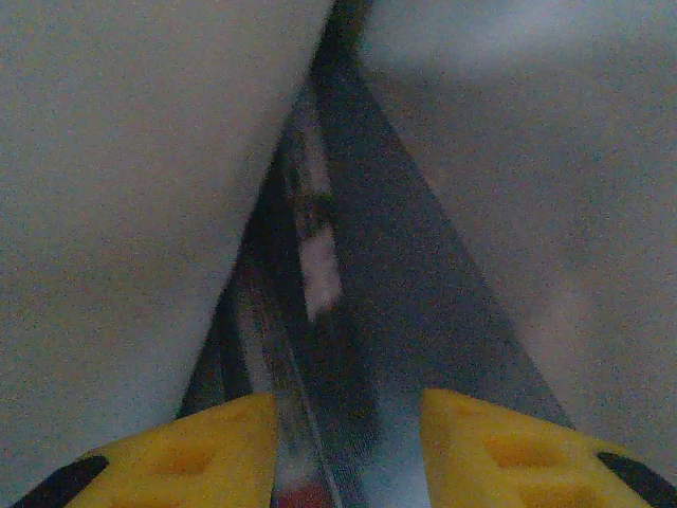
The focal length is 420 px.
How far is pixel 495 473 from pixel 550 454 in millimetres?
14

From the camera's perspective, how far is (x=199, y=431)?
0.235 ft

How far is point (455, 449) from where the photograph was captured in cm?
6.7

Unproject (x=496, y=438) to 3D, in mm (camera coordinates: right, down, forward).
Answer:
(27, 30, 69)

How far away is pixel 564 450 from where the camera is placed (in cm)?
6.4

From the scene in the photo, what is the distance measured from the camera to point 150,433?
7.1cm

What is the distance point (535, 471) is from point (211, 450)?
0.164ft

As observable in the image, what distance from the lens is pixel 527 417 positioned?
7.4 centimetres

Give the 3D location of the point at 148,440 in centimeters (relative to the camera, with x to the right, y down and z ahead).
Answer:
(-3.1, 3.0, 6.9)

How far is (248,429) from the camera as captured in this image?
7.2cm

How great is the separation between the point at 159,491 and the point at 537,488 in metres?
0.053

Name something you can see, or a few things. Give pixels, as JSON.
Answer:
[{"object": "pencil case", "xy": [370, 349]}]

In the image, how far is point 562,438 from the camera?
0.067m

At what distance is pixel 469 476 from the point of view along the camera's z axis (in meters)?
0.060
